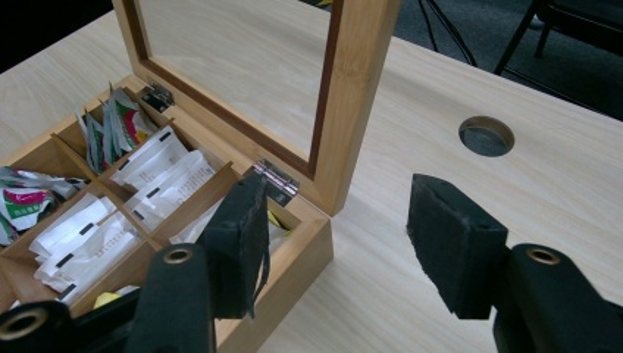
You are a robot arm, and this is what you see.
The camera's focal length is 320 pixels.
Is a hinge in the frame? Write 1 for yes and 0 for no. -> 1
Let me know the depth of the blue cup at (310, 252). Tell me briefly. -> I don't see a blue cup.
